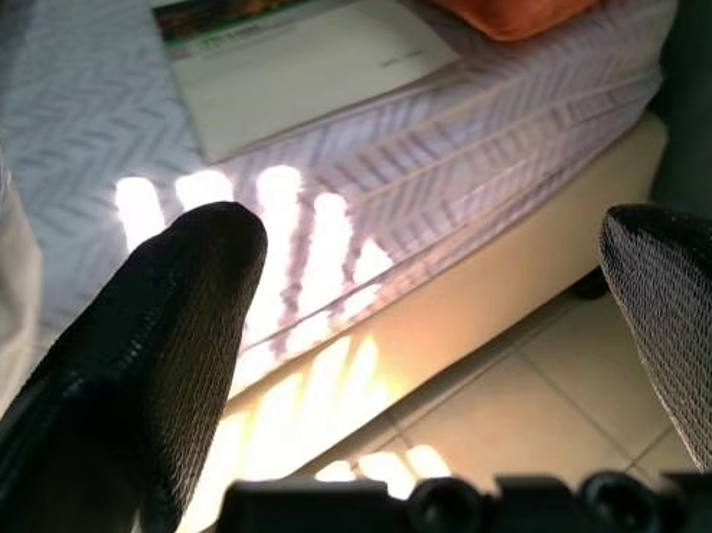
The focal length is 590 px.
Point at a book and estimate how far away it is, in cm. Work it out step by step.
Pixel: (284, 49)
Endpoints: (179, 86), (403, 7)
Span in the image = √((403 − 179)² + (86 − 7)²) = 238 px
Physical span ≈ 20.3 cm
Distance from the camera = focal length × physical span ÷ span in the image = 590 × 20.3 ÷ 238 = 50.3 cm
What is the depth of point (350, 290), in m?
0.477
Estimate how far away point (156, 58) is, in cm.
51.4
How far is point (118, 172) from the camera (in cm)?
39.2
